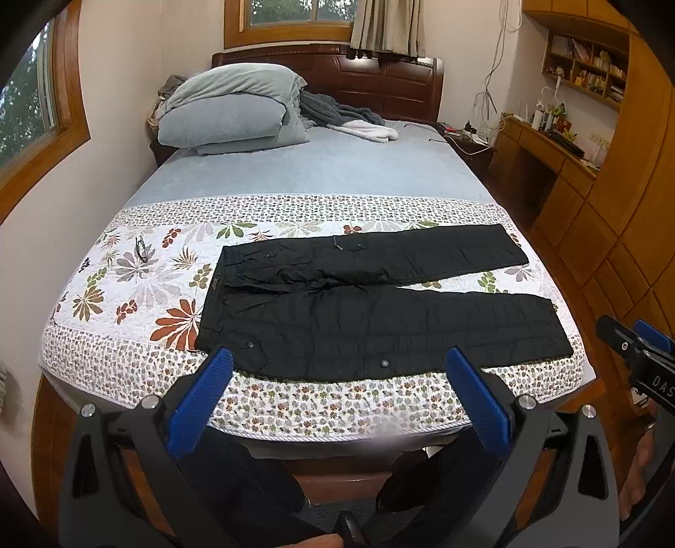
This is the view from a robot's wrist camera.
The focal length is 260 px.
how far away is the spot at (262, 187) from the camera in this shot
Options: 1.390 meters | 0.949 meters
0.949 meters
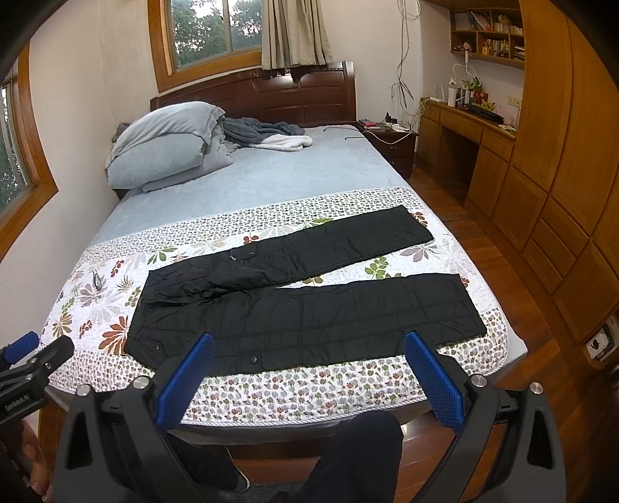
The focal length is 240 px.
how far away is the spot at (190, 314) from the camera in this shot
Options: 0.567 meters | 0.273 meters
0.567 meters
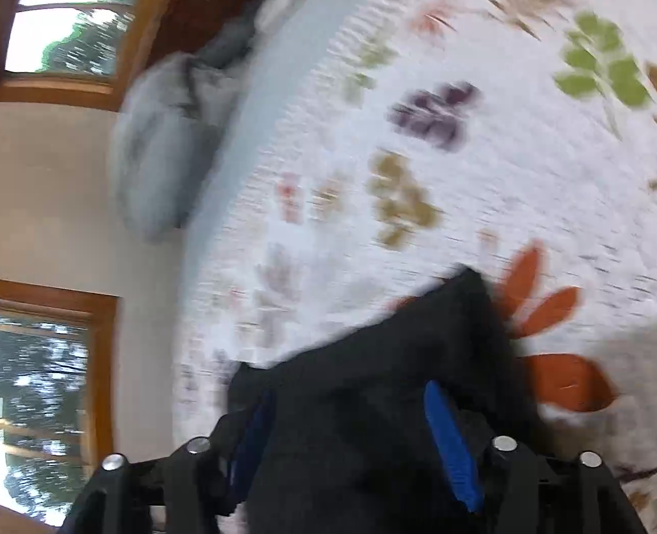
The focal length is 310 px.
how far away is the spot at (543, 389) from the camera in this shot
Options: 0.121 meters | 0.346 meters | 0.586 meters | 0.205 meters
0.121 meters
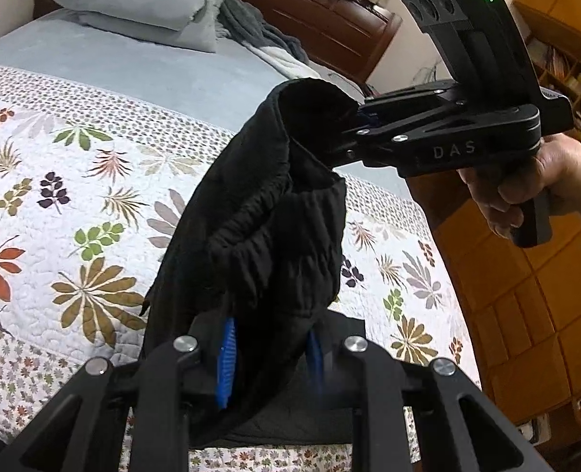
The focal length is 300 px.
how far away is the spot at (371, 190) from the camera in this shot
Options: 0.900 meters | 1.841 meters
0.900 meters
